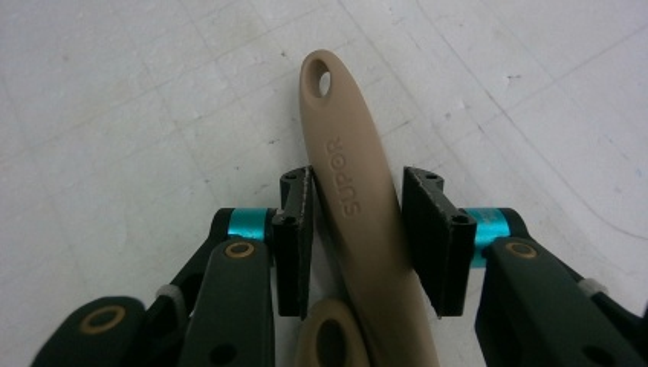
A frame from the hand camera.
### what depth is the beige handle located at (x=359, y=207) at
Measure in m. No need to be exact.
0.09 metres

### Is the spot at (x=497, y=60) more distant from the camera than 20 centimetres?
no

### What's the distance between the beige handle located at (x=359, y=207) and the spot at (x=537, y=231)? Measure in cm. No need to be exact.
6 centimetres

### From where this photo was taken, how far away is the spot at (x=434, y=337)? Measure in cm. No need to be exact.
10 centimetres

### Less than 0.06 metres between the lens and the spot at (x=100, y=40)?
no

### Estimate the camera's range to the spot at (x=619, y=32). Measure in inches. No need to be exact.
5 inches

